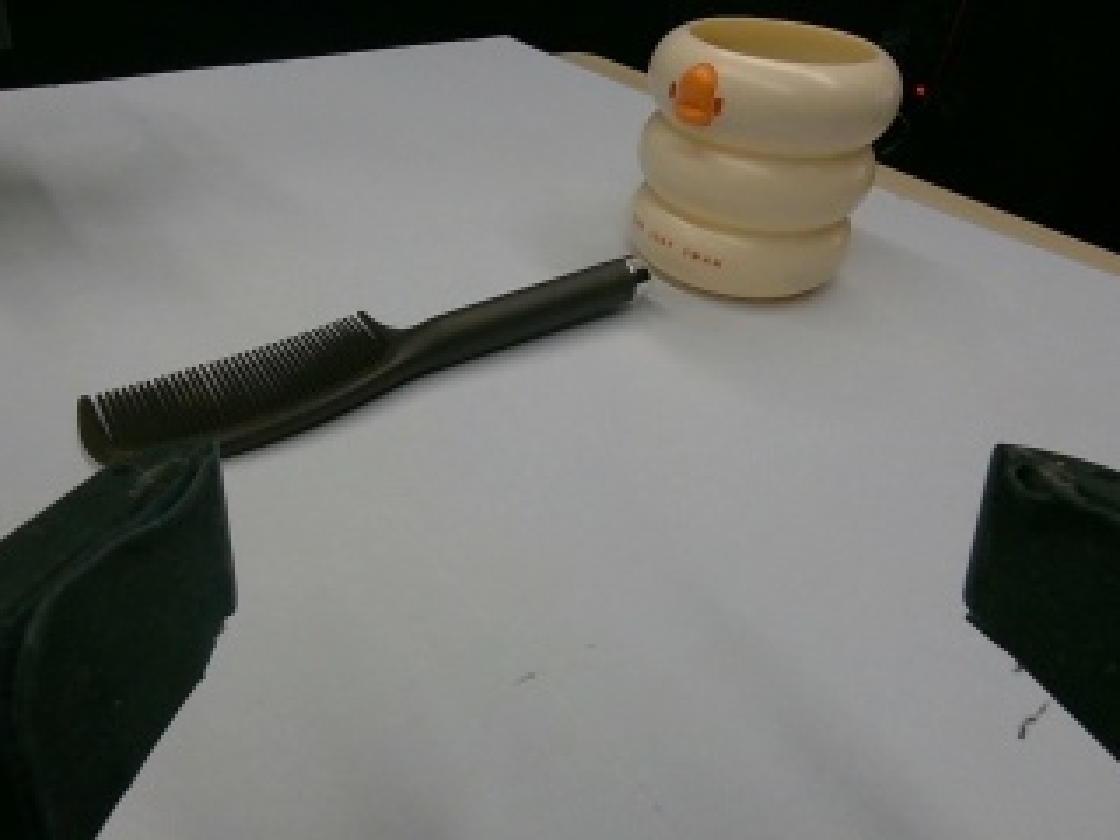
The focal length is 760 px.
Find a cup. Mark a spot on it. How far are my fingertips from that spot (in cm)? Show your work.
Where the fingertips would meet: at (594, 463), depth ≈ 11.2 cm
Cup: at (764, 155), depth ≈ 29.8 cm
Ahead = object depth − fingertip depth = 29.8 − 11.2 = 18.6 cm
Right of the fingertips ≈ 8.2 cm
Down from the fingertips ≈ -11.0 cm
Distance = √(ahead² + right² + down²) = √(18.6² + 8.2² + (-11.0)²) = 23.1 cm
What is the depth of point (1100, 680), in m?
0.073
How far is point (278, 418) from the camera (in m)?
0.247
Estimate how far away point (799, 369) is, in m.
0.301
